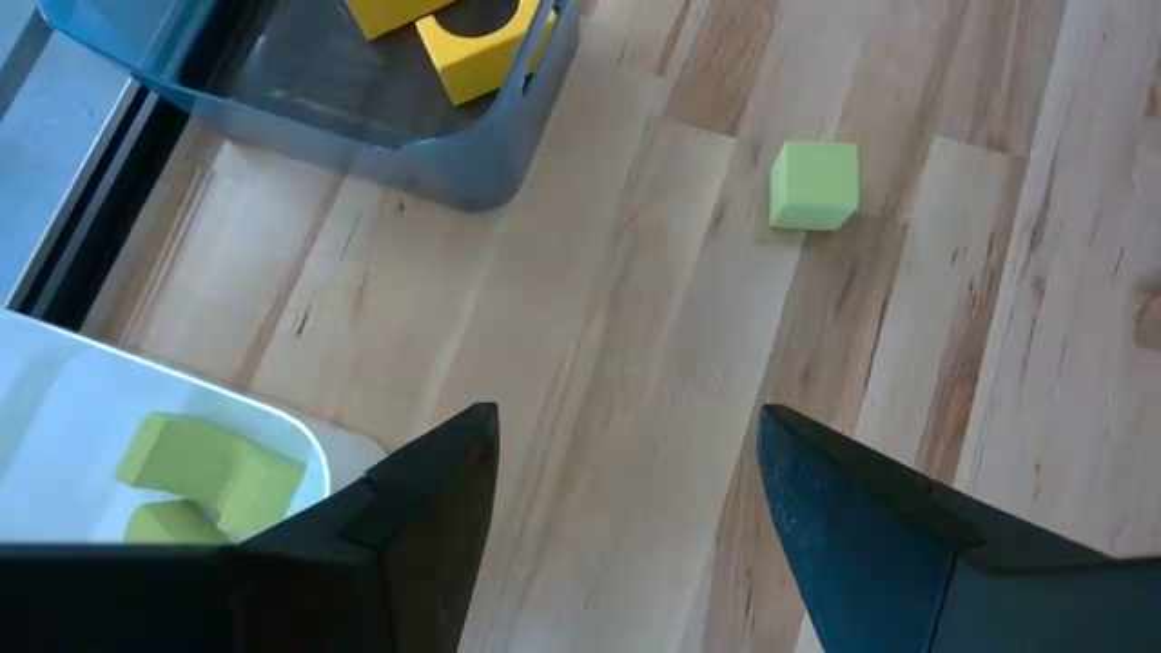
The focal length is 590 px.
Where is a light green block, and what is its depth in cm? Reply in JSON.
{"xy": [195, 461], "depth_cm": 24.3}
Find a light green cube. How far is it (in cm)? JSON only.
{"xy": [817, 165], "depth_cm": 25.0}
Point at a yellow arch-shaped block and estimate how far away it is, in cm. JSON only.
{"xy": [474, 60], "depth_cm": 27.3}
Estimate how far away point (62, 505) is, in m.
0.266
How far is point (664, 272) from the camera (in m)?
0.275
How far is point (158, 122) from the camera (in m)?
0.294
